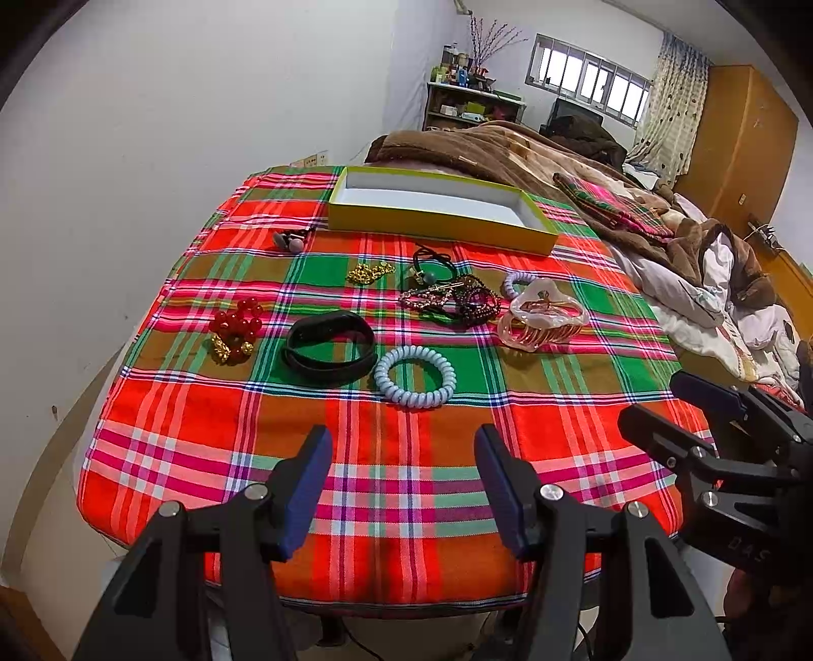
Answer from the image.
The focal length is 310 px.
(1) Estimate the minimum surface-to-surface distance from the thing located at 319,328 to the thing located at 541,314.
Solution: about 100 mm
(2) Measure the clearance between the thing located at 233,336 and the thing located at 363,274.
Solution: about 89 mm
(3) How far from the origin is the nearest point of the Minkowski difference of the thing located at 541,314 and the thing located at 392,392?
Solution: about 57 mm
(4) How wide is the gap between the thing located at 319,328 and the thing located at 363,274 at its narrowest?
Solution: about 57 mm
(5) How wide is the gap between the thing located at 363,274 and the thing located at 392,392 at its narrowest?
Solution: about 84 mm
